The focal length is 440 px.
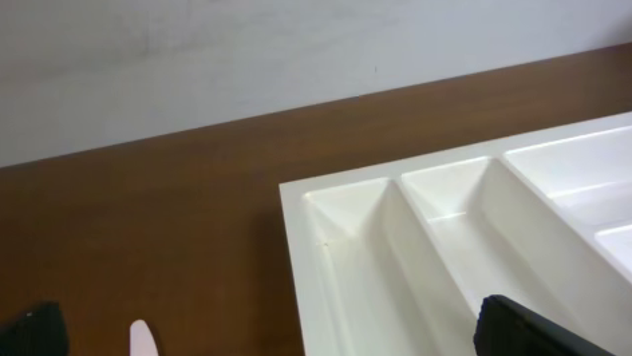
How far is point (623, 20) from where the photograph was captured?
23.90 inches

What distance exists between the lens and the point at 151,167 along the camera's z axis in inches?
20.90

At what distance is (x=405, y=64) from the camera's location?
60.2 cm

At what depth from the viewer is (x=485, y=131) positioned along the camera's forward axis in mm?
483

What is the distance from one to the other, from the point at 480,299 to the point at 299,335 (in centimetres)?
12.2

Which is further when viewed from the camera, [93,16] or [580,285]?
[93,16]

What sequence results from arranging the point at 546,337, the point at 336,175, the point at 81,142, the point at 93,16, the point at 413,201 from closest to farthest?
the point at 546,337 < the point at 413,201 < the point at 336,175 < the point at 93,16 < the point at 81,142

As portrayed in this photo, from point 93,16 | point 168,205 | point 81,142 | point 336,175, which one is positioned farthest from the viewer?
point 81,142

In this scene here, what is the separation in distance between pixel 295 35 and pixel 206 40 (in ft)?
0.38

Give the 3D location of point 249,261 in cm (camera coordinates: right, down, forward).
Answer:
(-5.6, 7.0, 36.3)

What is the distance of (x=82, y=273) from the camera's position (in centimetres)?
37.7

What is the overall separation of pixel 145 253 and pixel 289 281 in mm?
147

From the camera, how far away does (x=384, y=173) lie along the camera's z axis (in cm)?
35.7

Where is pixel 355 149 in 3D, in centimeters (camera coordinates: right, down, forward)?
(4.3, -3.3, 49.5)

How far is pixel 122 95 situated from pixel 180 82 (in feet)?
0.27

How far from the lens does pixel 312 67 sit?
1.926 ft

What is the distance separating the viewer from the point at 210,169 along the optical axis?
1.658 feet

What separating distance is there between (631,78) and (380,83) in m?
0.29

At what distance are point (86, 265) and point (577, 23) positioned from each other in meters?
0.66

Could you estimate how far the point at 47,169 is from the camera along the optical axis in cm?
57.5

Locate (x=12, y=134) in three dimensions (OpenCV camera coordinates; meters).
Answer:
(-0.433, -0.062, 0.577)

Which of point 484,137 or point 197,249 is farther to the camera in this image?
point 484,137

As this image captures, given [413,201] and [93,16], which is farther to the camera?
[93,16]
